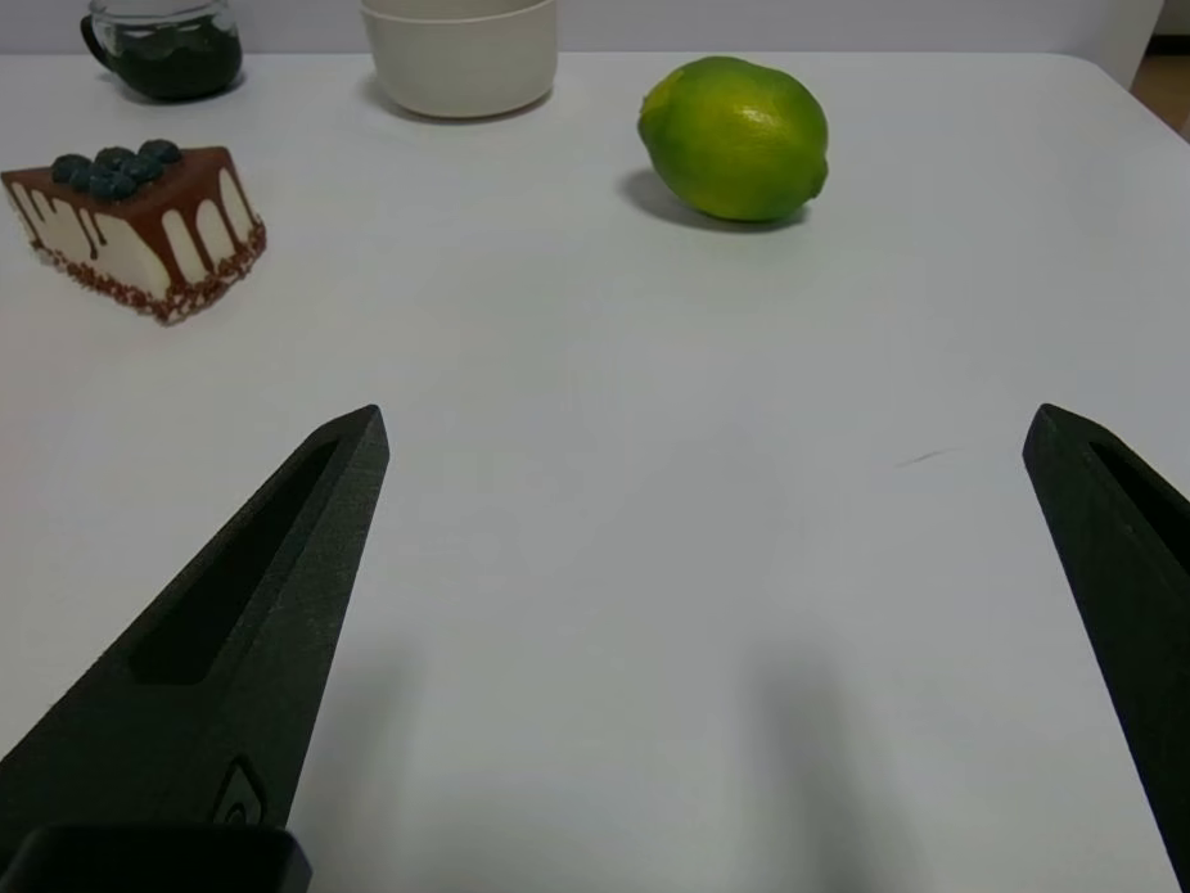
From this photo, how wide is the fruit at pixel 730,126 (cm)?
~8.1 cm
